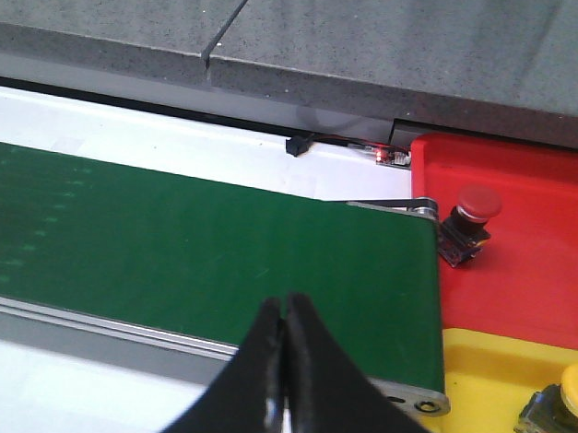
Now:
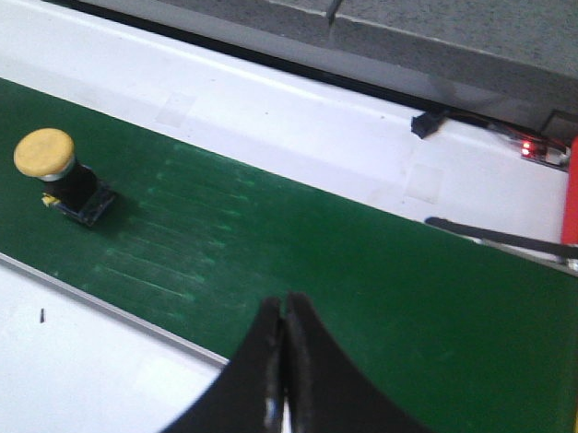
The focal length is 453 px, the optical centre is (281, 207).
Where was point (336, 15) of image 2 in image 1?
[211, 55]
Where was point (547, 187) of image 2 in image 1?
[397, 181]
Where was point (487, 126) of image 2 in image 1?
[347, 145]
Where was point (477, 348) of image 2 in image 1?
[358, 280]
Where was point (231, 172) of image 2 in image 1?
[122, 173]
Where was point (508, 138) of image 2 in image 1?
[364, 151]
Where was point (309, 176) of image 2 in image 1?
hidden
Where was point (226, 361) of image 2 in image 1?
[125, 326]
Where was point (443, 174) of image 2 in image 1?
[318, 181]
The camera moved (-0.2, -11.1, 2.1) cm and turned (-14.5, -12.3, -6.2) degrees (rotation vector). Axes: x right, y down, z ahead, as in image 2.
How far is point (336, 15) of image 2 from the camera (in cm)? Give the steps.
Same point in image 1: (211, 55)
Lens distortion: small
Without the rotation = (211, 55) rotated by (14.5, 12.3, 6.2) degrees = (332, -89)
Shift in y = -89 - 15 = -104 px
Pixels from centre = -89 - 207 = -296 px
Depth = (focal length · move down - pixels from centre · move ahead) / shift = (453 · (-11.1) - (-296) · 2.1) / (-104) = (-5028.3 - (-621.6)) / (-104) = -4406.7 / (-104) = 42.4 cm
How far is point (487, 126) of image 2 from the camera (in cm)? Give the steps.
Same point in image 1: (347, 145)
Lens distortion: small
Without the rotation = (347, 145) rotated by (14.5, 12.3, 6.2) degrees = (474, 28)
Shift in y = 28 - 126 = -98 px
Pixels from centre = 28 - 207 = -179 px
Depth = (focal length · move down - pixels from centre · move ahead) / shift = (453 · (-11.1) - (-179) · 2.1) / (-98) = (-5028.3 - (-375.9)) / (-98) = -4652.4 / (-98) = 47.5 cm
